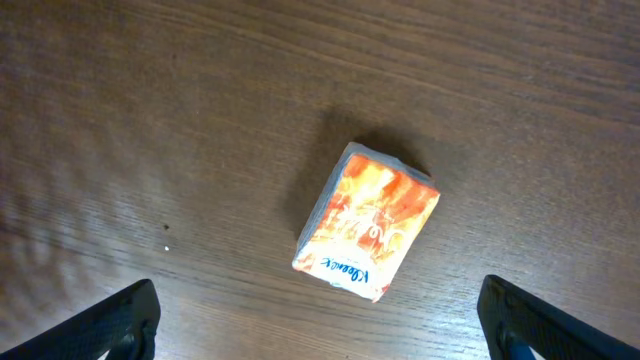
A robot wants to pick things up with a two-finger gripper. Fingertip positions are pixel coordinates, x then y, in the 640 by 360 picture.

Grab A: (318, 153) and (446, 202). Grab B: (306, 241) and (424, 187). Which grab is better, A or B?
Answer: A

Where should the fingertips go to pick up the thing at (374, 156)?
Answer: [[303, 188], [421, 242]]

